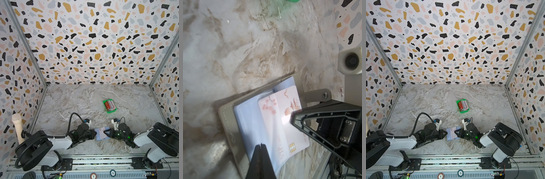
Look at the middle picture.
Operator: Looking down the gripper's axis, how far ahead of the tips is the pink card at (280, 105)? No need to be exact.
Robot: Approx. 0.05 metres.
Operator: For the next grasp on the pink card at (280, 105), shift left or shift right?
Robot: Right, that's it.
